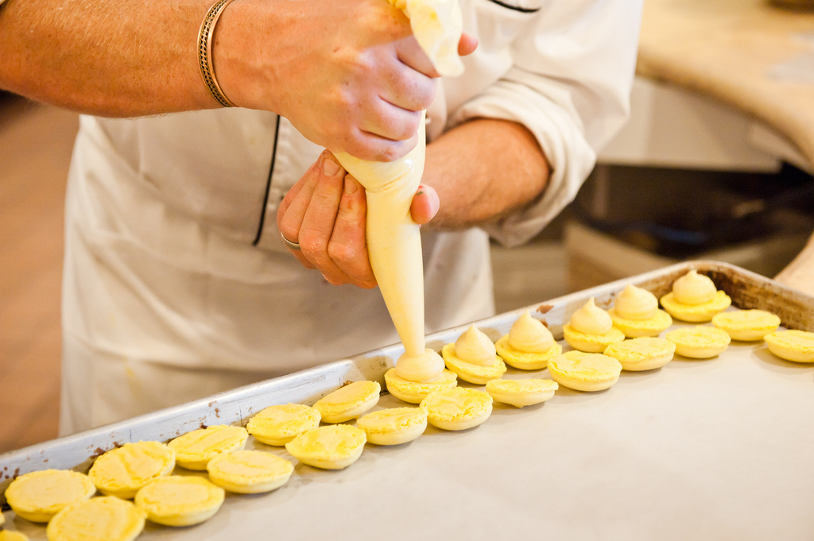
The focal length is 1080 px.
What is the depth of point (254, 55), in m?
0.666
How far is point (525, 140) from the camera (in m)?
0.930
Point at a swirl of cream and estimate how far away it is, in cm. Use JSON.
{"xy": [420, 367], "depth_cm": 75.9}
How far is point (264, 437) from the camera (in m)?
0.713
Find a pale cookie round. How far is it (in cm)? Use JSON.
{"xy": [180, 500], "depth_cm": 65.3}
